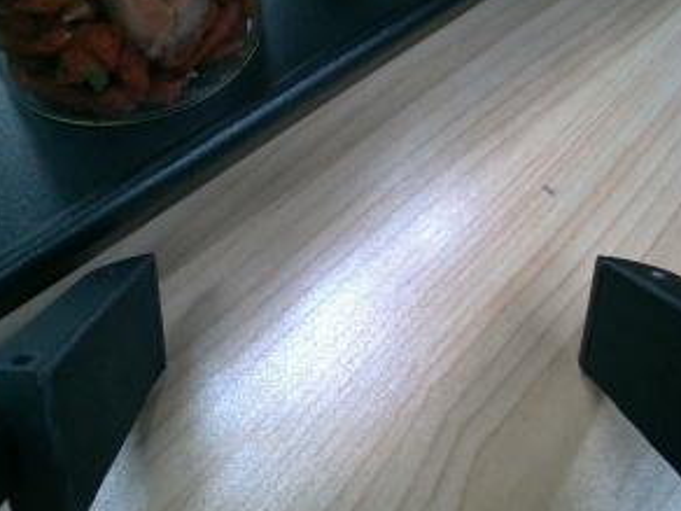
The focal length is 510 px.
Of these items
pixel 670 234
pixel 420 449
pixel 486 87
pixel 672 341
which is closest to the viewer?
pixel 672 341

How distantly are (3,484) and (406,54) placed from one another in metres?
0.132

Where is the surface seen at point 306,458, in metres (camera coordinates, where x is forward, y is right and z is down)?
(0.093, -0.006, 0.037)

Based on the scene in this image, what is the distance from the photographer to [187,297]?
10.8cm

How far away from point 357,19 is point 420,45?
0.080 ft

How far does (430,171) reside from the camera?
124 millimetres

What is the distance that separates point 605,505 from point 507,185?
0.069 m

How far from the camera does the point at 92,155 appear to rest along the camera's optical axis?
0.363 ft

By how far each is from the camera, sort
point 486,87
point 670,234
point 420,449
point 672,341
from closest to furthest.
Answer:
point 672,341, point 420,449, point 670,234, point 486,87

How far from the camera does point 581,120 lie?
132mm

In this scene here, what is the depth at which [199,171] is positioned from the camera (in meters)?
0.105

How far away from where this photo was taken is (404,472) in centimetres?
9.3

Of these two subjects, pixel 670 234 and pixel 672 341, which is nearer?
pixel 672 341

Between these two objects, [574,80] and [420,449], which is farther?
[574,80]

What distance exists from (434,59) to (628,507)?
11.4 cm

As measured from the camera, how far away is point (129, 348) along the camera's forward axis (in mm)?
75

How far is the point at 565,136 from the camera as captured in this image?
12.9 centimetres

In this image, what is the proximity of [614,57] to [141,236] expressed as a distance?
0.446 feet

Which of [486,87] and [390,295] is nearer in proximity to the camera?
[390,295]

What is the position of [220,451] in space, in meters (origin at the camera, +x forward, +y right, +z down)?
(0.094, -0.022, 0.036)

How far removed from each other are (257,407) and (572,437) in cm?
6.0

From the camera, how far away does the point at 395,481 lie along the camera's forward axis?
9.2 centimetres

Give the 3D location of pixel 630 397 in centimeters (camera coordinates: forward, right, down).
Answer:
(8.0, 4.5, 2.2)
